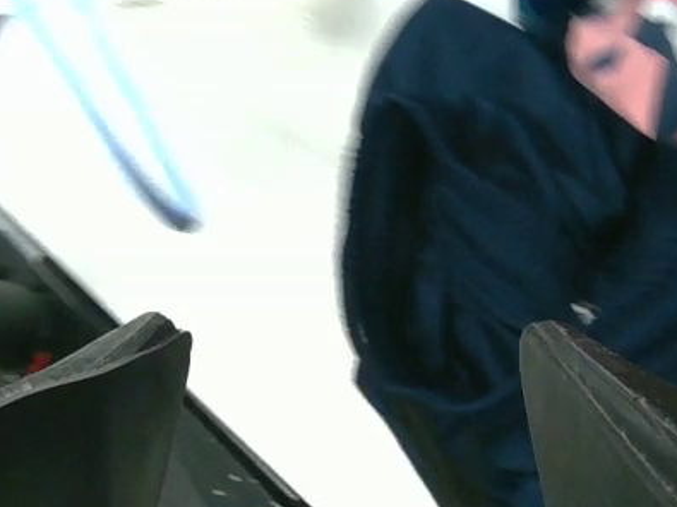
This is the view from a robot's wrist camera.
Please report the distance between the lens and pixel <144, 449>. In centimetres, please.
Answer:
Around 12.3cm.
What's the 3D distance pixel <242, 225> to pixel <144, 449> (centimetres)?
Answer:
roughly 36.3cm
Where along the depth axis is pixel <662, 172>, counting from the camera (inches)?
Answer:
I'd say 12.9in.
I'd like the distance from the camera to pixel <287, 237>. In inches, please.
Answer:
About 18.1in.
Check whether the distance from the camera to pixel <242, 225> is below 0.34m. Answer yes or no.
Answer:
No
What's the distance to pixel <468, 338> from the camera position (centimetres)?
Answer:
The depth is 36.0cm.
